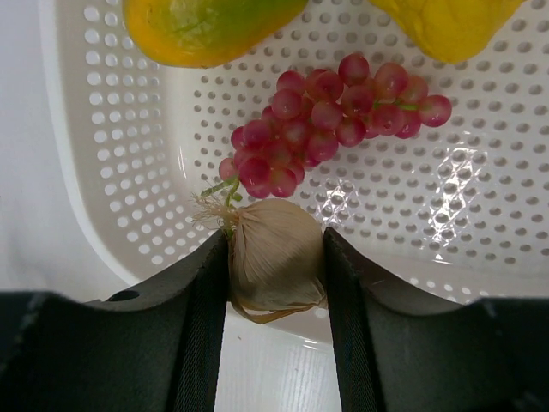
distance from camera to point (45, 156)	32.0 cm
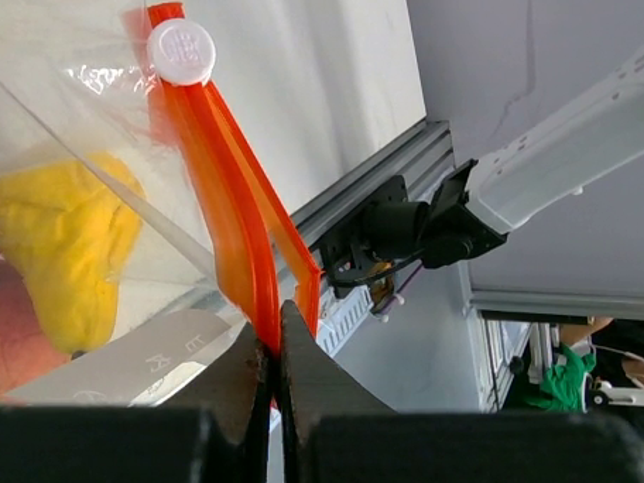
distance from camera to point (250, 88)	45.6 cm
